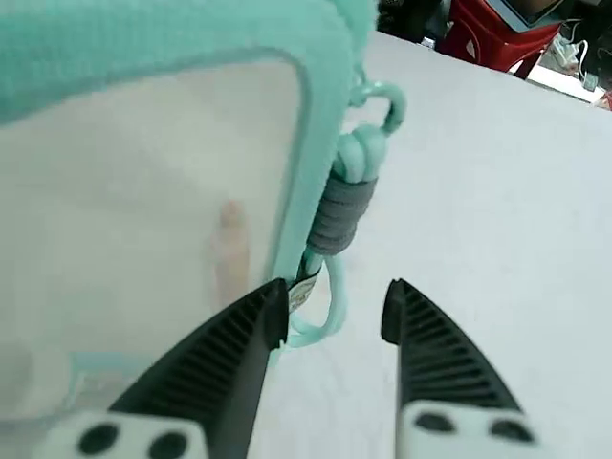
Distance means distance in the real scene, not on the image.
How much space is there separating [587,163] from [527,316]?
19.3cm

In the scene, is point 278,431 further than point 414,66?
No

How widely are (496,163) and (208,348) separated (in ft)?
1.152

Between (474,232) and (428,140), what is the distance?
0.092 metres

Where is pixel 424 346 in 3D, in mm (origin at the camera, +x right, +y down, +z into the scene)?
(25, 27, 100)

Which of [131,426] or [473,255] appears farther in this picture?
[473,255]

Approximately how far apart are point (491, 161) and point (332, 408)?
258 millimetres

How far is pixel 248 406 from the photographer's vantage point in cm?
10.2

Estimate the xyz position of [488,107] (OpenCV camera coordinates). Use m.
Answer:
(0.166, -0.119, 0.420)

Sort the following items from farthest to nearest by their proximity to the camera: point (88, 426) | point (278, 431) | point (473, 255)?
1. point (473, 255)
2. point (278, 431)
3. point (88, 426)

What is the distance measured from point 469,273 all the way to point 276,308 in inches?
9.32

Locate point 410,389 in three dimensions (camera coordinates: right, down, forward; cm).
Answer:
(1.9, 3.3, 8.9)

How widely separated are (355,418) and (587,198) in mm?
302

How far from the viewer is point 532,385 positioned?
0.991 feet

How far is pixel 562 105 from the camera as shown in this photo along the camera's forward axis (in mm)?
453

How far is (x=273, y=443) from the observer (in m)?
0.240

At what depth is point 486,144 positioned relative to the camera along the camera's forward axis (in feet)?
1.300

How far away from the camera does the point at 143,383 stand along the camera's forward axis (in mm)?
89

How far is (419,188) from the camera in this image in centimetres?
35.2

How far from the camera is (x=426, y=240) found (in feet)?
1.083

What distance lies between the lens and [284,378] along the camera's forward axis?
0.257 metres

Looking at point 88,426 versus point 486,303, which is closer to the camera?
point 88,426

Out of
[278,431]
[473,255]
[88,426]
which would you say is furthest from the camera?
[473,255]
